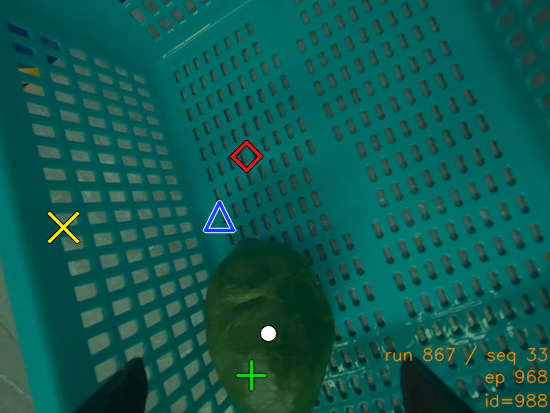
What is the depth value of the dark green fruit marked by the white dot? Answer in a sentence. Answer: That's 12.5 cm.
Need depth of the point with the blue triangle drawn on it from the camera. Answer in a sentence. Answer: The camera is 19.7 cm from the point with the blue triangle drawn on it.
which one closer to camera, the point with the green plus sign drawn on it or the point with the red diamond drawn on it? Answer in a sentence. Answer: It's the point with the green plus sign drawn on it.
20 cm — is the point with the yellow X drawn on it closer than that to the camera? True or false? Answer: True
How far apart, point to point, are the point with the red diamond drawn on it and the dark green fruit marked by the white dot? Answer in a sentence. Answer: The distance is about 11.1 cm.
